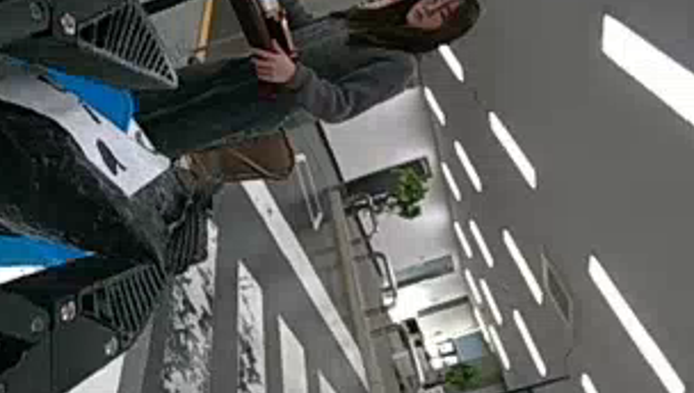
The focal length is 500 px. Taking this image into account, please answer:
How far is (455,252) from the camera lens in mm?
11367

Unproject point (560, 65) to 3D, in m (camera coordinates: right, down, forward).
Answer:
(1.732, -1.071, 3.983)

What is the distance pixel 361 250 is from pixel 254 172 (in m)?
7.62

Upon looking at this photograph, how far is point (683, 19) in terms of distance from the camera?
2381 mm

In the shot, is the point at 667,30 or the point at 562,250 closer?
the point at 667,30

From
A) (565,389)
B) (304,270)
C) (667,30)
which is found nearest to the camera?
(667,30)

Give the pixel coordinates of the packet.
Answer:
[35, 163]

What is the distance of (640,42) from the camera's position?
8.965 feet

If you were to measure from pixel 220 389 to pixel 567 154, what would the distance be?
11.563 ft

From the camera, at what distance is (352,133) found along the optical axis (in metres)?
10.38

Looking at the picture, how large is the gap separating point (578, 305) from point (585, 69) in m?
3.20

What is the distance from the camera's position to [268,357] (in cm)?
334.2

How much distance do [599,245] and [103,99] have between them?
183.48 inches

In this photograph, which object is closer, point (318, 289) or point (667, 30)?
point (667, 30)

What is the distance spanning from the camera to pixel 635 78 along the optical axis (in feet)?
9.70

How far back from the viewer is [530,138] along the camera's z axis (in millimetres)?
5327

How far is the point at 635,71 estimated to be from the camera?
288.7 centimetres

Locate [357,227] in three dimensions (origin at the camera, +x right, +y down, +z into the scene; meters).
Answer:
(0.200, 0.615, 10.202)
